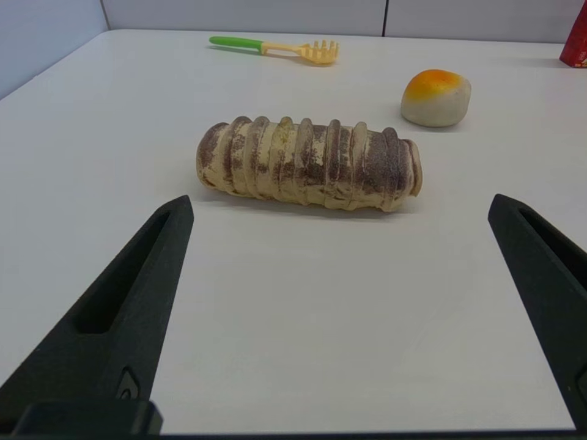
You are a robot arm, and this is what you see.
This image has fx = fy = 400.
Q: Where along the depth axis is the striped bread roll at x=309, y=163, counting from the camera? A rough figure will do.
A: Around 27 centimeters.
